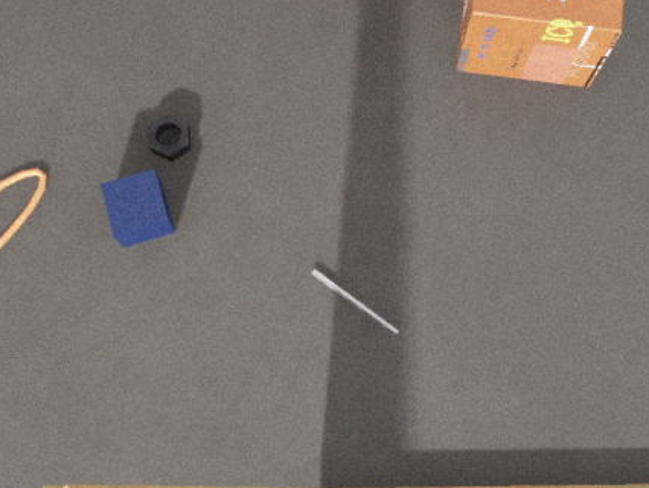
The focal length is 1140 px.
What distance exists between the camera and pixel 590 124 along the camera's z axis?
567 millimetres

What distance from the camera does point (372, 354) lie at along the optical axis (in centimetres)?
54.4

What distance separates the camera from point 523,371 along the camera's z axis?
0.541m

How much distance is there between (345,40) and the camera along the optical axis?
0.578 metres

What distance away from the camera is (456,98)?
571 mm
